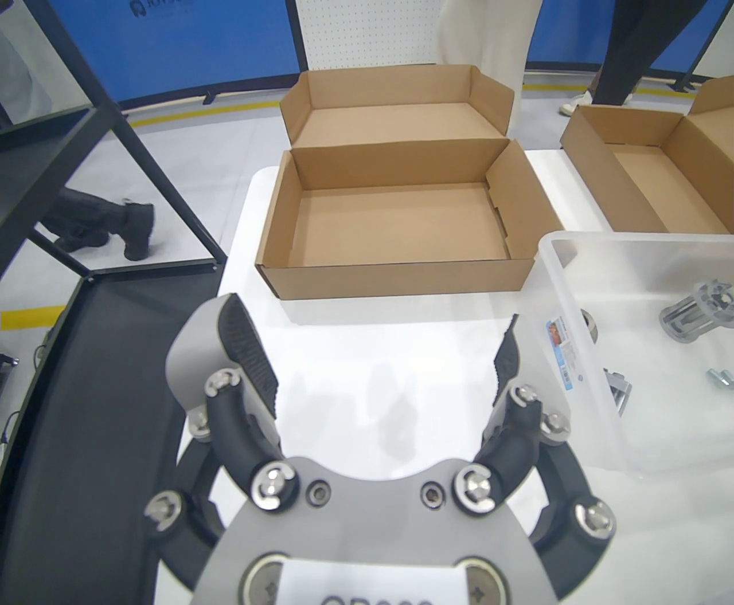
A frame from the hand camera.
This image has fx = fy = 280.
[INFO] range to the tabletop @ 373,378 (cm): 27.8
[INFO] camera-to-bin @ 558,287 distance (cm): 21.9
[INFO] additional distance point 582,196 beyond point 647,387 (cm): 12.9
